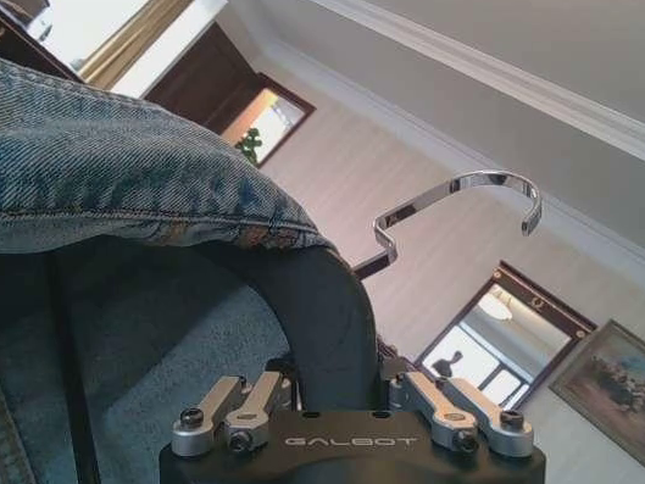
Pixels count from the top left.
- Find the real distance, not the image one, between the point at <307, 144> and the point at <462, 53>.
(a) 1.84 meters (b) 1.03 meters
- (a)
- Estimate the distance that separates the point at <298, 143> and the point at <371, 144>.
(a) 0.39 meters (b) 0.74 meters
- (b)
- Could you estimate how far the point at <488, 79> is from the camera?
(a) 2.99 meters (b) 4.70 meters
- (a)
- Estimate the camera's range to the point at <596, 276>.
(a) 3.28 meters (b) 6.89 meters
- (a)
